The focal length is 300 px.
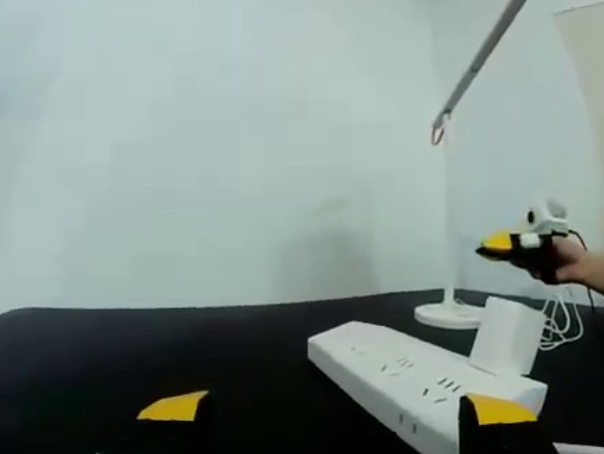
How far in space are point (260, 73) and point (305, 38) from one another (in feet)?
0.61

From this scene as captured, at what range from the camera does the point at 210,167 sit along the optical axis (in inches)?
22.69

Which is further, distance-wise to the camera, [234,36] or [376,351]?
[234,36]

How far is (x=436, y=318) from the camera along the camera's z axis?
42.1cm

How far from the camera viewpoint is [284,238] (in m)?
0.64

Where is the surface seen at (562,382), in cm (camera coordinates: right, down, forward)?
(23.6, 13.5, 16.0)

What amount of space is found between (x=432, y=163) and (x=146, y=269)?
0.83 m

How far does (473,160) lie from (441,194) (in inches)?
6.28

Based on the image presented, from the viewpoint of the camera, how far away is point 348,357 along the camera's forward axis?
223 mm

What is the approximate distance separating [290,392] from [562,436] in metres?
0.21

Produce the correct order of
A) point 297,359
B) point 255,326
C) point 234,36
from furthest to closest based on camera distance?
point 234,36 > point 255,326 > point 297,359

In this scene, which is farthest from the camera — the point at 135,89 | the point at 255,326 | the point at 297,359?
the point at 135,89

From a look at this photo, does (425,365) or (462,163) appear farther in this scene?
(462,163)

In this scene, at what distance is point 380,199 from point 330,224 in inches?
6.57

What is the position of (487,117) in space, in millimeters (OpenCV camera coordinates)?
(568, -368, 754)

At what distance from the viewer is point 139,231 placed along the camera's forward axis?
20.10 inches

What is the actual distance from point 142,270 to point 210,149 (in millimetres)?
274

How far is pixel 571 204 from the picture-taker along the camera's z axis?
1.667ft

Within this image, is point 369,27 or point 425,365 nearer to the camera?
point 425,365

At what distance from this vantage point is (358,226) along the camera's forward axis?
0.72m

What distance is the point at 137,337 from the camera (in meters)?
0.30

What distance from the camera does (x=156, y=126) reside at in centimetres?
52.9

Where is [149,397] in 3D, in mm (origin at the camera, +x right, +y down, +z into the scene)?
(-121, 123, 175)
